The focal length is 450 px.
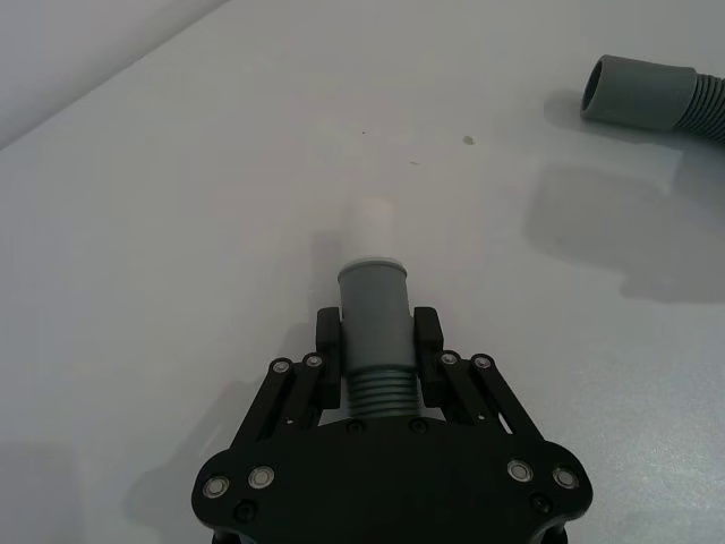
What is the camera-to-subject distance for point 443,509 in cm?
9.2

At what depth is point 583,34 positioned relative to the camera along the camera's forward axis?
0.26 m

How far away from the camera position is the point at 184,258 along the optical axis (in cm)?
20.3

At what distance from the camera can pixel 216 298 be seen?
7.58 inches

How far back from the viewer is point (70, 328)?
0.19 m

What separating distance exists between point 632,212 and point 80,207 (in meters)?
0.27

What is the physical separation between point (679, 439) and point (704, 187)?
4.78 inches

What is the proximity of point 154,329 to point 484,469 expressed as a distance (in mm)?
145

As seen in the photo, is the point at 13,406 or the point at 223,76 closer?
the point at 13,406

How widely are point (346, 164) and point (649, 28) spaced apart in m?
0.20

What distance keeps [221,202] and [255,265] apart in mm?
41

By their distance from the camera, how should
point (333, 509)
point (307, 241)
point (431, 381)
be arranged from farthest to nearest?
1. point (307, 241)
2. point (431, 381)
3. point (333, 509)

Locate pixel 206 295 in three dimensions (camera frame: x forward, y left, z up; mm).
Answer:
(194, 69, -13)

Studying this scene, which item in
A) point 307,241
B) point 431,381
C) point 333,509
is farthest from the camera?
point 307,241

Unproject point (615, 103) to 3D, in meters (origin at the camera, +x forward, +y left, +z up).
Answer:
(0.216, -0.123, 0.079)

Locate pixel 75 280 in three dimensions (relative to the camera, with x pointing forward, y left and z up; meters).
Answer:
(0.200, 0.131, -0.007)

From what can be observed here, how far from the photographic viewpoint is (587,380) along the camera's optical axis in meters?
0.17

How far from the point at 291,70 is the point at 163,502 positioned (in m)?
0.23

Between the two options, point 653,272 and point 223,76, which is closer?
point 653,272

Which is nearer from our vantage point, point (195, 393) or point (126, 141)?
point (195, 393)

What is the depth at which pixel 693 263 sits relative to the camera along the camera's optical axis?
0.629 feet

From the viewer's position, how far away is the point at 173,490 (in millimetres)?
157

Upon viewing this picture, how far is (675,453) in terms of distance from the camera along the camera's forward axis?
156 mm
